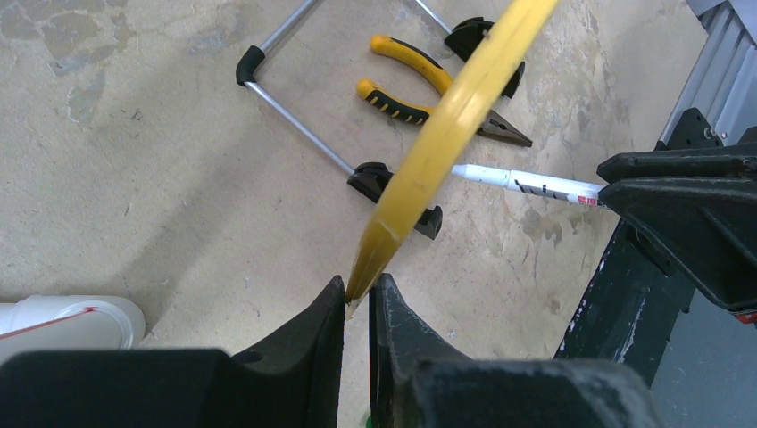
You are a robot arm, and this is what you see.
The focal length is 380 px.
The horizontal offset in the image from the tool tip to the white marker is 4 in right.
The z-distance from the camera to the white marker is 7 in.
